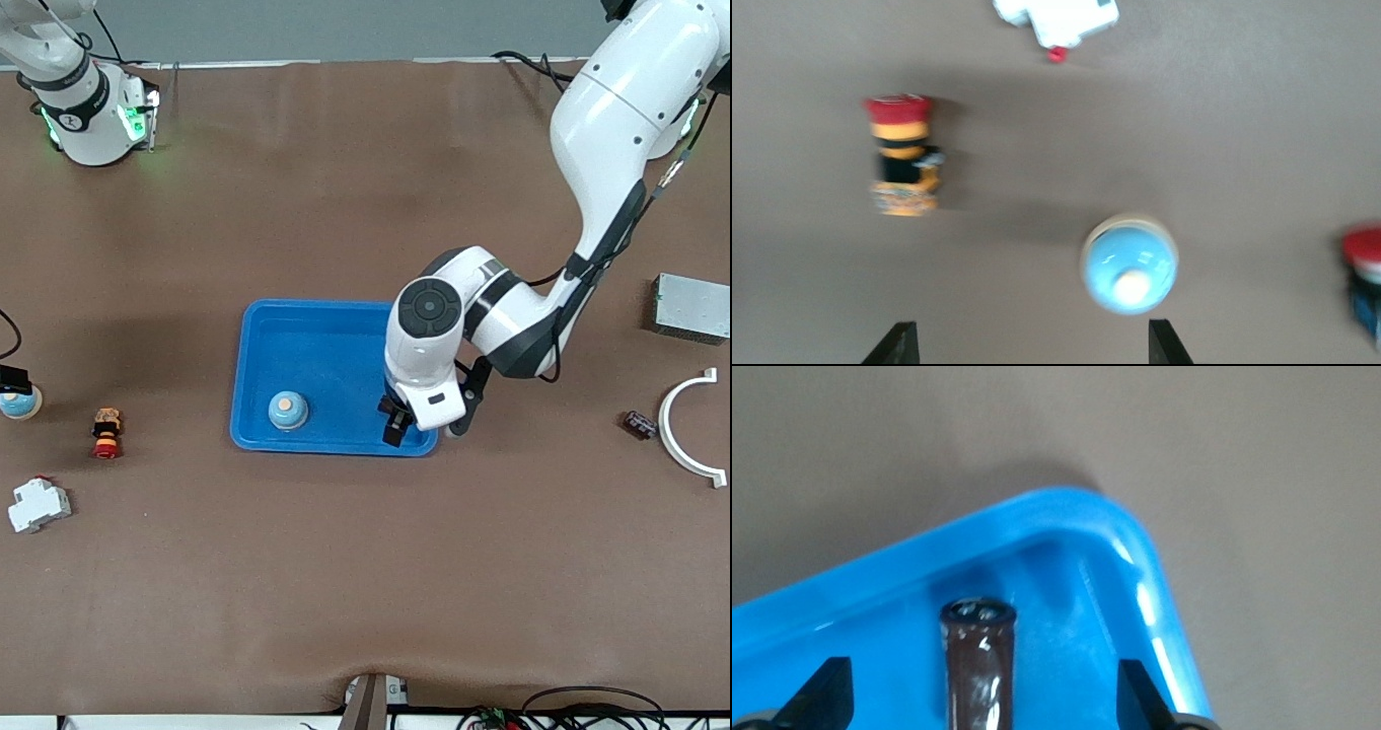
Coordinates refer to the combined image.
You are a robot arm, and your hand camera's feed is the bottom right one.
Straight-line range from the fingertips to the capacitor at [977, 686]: 0.5 centimetres.
